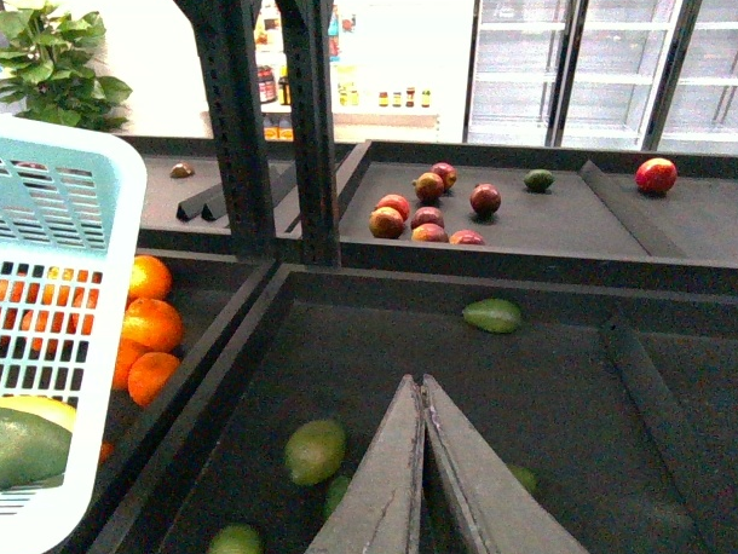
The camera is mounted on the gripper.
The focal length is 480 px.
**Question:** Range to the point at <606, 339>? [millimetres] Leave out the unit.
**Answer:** 777

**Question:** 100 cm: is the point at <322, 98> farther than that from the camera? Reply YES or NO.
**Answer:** NO

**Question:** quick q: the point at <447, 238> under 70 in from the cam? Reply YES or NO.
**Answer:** YES

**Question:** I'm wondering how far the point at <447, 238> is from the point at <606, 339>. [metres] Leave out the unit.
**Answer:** 0.355

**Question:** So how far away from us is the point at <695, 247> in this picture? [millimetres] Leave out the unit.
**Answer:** 1017

